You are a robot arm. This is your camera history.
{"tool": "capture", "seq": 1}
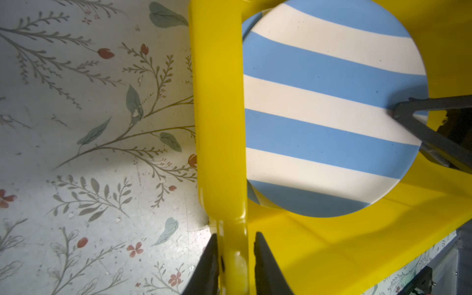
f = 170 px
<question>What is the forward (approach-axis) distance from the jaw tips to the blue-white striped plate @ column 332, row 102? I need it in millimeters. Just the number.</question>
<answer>94</answer>
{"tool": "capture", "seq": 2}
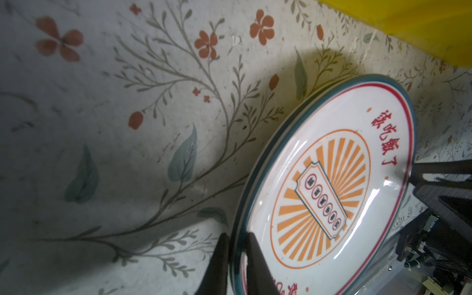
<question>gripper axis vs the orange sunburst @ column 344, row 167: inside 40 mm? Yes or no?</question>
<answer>No.</answer>
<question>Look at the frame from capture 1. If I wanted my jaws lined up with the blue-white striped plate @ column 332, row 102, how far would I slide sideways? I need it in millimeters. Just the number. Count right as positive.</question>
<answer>92</answer>
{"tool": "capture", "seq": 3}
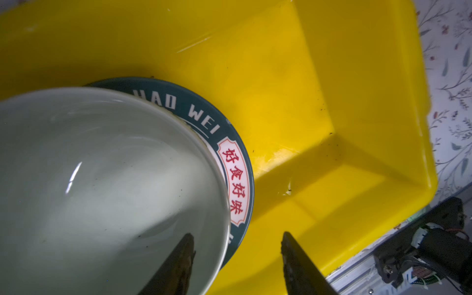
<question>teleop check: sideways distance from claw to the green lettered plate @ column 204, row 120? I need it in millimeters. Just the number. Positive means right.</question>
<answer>-28</answer>
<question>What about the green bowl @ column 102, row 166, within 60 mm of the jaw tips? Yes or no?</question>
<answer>No.</answer>
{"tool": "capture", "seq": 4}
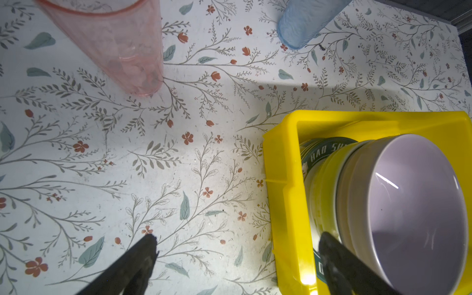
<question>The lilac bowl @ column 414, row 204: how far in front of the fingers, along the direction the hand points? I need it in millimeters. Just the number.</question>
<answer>87</answer>
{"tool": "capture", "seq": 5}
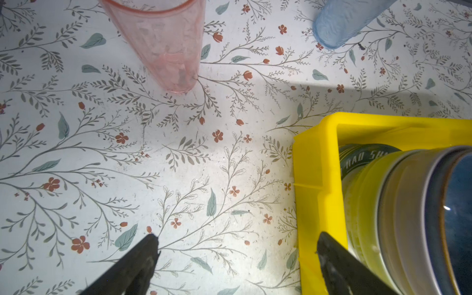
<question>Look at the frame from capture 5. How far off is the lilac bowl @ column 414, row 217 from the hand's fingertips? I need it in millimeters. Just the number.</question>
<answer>142</answer>
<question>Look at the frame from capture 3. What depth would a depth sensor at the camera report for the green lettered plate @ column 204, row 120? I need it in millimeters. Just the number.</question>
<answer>156</answer>
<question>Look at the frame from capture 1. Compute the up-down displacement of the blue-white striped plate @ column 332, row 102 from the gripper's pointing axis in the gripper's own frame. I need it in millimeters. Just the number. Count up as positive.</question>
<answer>53</answer>
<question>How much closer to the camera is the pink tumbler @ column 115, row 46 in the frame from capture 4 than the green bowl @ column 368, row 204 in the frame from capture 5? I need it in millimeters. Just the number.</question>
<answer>41</answer>
